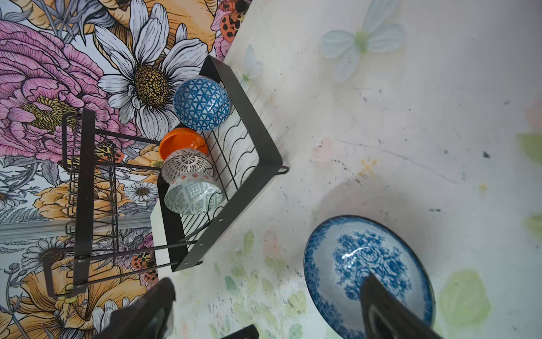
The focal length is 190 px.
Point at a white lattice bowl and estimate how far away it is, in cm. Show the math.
Location: (185, 160)
Endpoints: (161, 169), (208, 160)
Size in the image = sqrt((208 - 161)^2 + (169 - 160)^2) = 48 px
Actual size: about 10.2 cm
Distance = focal length * actual size / size in the image = 190 * 10.2 / 48 = 40.4 cm
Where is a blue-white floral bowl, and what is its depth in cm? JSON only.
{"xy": [353, 247], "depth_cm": 23.5}
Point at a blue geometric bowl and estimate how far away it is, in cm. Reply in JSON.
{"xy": [202, 99], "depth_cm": 39.8}
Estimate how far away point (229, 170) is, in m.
0.413
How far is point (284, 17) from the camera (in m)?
0.342
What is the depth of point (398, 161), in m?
0.212
